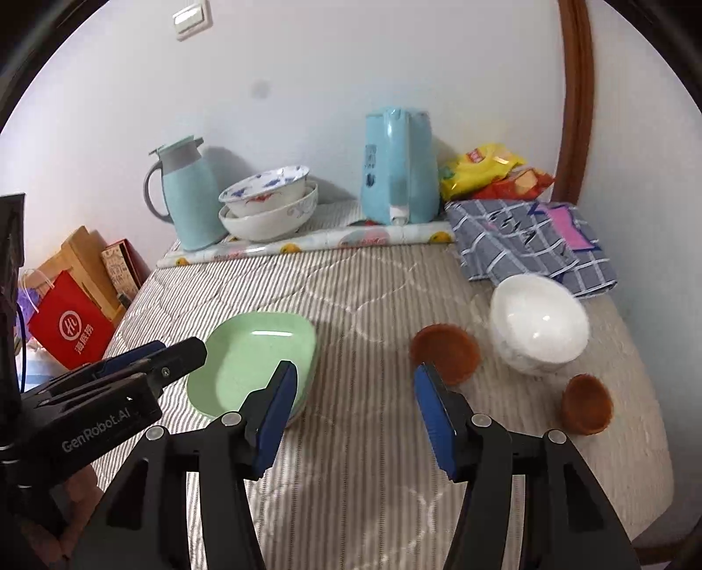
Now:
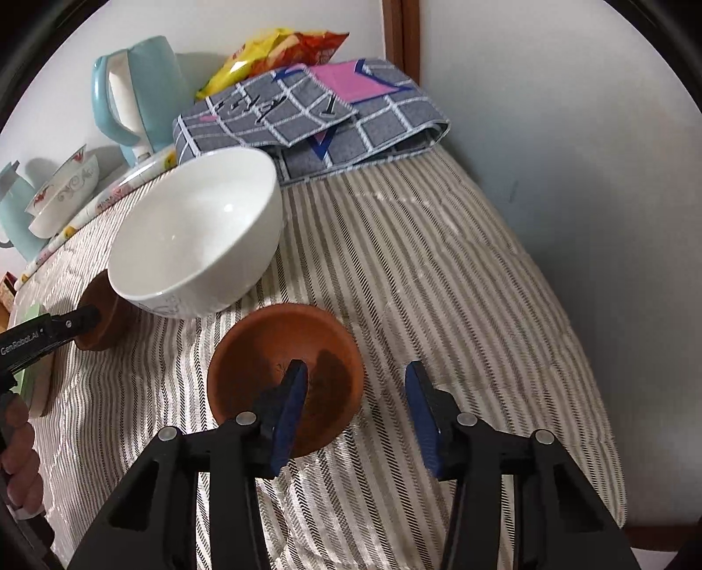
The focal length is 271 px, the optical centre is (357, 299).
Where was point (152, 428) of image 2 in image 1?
hidden
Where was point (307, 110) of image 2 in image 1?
[551, 248]
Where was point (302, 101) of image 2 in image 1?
[547, 239]
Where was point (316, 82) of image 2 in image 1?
[554, 227]
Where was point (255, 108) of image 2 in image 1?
[519, 232]
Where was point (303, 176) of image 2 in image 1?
hidden
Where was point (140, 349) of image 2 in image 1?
[481, 389]
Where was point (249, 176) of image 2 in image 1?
[560, 302]
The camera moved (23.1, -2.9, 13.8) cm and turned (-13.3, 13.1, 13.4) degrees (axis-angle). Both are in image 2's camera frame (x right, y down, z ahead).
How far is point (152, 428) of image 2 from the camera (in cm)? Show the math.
In image 1: hidden, so can't triangulate
Depth ≈ 11.9 cm
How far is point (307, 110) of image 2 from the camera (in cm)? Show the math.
In image 1: (551, 248)
Lens distortion: too large to triangulate
Depth ≈ 21.4 cm
